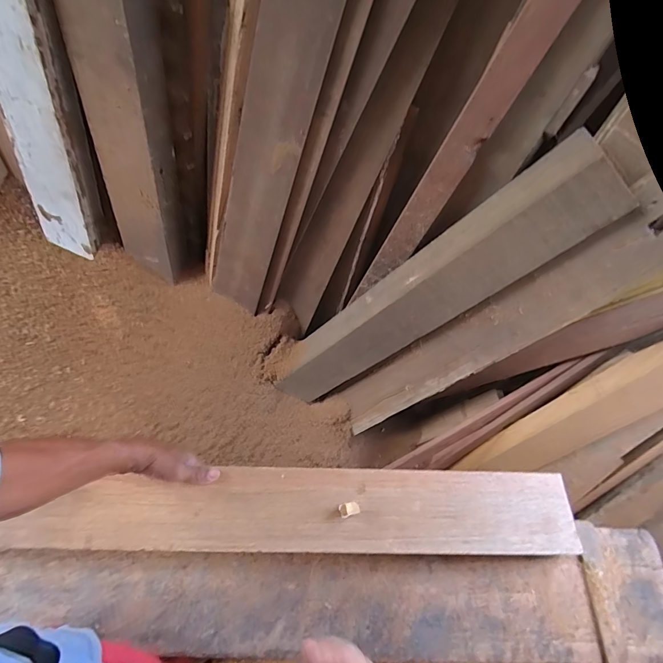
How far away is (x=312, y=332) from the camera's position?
0.891 m

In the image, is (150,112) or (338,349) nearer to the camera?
(150,112)

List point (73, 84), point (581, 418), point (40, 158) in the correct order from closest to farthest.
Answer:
point (73, 84)
point (40, 158)
point (581, 418)

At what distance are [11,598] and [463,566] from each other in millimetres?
678

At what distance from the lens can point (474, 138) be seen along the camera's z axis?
1.847 ft

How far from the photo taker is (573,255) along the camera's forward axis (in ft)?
2.025

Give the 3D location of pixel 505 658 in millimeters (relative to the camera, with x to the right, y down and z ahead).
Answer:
(253, 476, 560)

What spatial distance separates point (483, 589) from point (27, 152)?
41.53 inches

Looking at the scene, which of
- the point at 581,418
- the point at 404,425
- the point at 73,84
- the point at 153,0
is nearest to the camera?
the point at 153,0

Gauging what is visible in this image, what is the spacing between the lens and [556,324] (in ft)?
2.234

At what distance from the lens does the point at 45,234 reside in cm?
81.2

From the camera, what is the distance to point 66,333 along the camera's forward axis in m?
0.870

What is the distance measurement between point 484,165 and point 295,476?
1.862 feet

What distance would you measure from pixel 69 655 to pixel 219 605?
0.199m

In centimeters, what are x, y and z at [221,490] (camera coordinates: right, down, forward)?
(-17.0, 24.4, 59.1)

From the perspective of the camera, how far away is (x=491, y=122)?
545mm

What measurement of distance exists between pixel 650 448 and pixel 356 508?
0.749 metres

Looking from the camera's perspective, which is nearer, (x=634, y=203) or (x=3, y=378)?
(x=634, y=203)

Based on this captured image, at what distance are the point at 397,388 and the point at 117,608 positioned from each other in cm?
62.8

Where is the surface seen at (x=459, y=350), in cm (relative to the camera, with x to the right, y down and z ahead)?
(25.9, 3.8, 78.0)

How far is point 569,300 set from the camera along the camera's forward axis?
0.653 meters

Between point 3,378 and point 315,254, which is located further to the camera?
point 3,378

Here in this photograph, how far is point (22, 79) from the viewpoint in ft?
1.865
